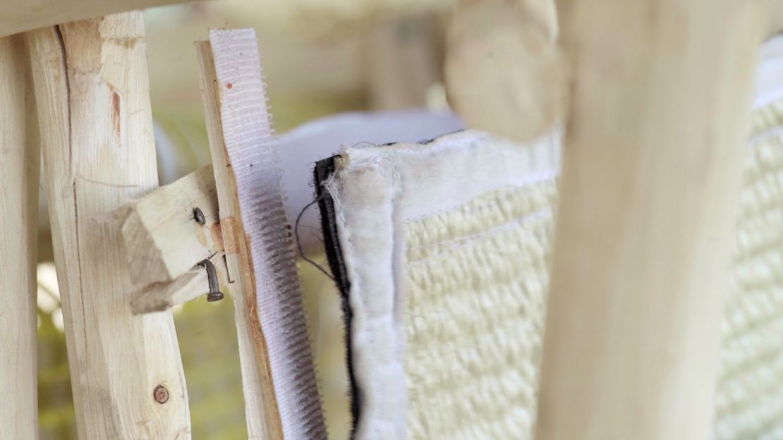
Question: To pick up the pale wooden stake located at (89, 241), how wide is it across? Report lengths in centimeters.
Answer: 5.6 centimeters or so.

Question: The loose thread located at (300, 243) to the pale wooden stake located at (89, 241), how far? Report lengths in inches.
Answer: Approximately 4.8 inches.

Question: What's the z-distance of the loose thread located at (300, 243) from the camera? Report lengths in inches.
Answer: Maybe 24.6 inches.

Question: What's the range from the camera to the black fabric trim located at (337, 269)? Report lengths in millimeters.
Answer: I'd say 578 millimeters.

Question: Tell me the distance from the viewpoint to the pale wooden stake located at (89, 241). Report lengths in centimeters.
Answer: The pale wooden stake located at (89, 241) sits about 55.5 centimeters away.

